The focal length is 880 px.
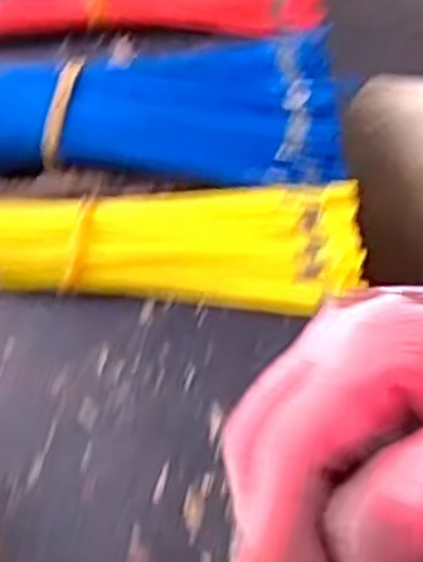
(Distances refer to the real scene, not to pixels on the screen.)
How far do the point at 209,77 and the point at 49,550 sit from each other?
0.855 ft

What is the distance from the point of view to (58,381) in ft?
1.458

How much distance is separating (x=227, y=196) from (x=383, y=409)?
0.844ft

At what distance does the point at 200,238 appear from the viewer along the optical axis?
0.454m

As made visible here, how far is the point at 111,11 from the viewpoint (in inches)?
22.11

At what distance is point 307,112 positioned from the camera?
1.556 feet

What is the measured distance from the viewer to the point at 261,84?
1.595 feet

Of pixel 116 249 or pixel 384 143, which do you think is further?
pixel 384 143

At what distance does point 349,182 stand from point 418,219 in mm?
81

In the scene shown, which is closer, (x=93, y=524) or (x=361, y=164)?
(x=93, y=524)

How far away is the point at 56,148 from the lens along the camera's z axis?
0.489 metres

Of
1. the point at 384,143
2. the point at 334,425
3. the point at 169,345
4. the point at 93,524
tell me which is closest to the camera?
the point at 334,425

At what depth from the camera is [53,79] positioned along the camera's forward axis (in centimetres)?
50.5

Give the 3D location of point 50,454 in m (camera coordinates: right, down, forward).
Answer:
(-0.075, 0.081, 0.425)

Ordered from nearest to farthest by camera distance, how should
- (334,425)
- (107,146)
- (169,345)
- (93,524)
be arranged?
(334,425) < (93,524) < (169,345) < (107,146)

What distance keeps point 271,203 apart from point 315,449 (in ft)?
0.831

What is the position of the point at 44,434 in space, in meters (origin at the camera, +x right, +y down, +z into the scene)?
(-0.079, 0.073, 0.431)

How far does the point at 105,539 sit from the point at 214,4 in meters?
0.325

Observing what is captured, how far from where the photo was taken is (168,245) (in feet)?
1.493

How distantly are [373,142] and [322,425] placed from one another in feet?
1.170

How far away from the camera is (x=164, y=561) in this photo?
0.390 metres

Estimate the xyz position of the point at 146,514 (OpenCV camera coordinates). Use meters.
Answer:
(-0.028, 0.103, 0.401)

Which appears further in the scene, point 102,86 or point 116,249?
point 102,86
